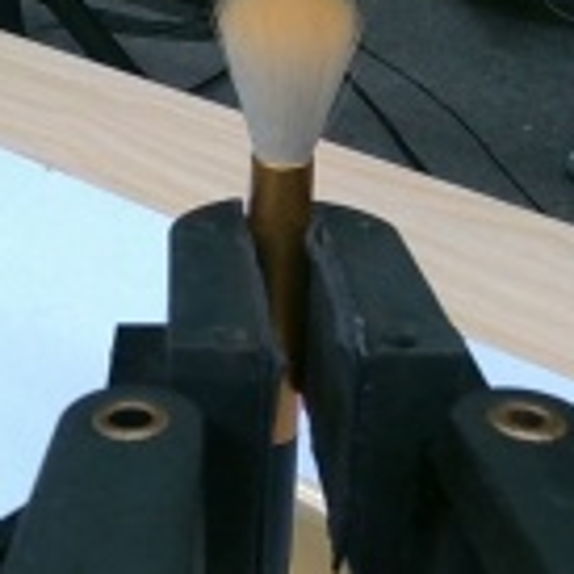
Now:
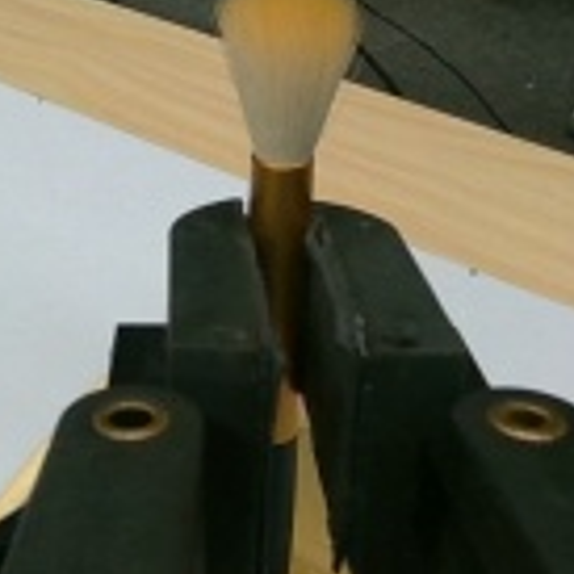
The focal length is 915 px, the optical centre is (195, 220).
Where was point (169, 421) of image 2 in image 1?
on the gripper
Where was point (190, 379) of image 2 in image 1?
on the gripper
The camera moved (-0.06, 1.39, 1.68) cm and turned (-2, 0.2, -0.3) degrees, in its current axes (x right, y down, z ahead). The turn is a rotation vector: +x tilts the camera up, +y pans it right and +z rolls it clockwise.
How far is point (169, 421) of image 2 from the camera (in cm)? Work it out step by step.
Match in image 1: it moves with the camera, so can't triangulate
Estimated depth ≈ 6.9 cm
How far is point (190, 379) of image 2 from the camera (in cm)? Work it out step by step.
Match in image 1: it moves with the camera, so can't triangulate
Estimated depth ≈ 7.5 cm
